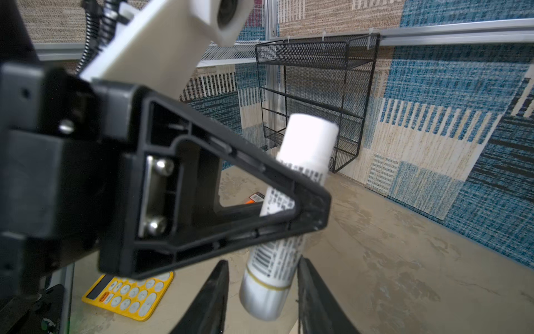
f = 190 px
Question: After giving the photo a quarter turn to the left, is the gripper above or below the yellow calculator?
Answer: Above

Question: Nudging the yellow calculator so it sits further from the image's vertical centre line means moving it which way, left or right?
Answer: Left

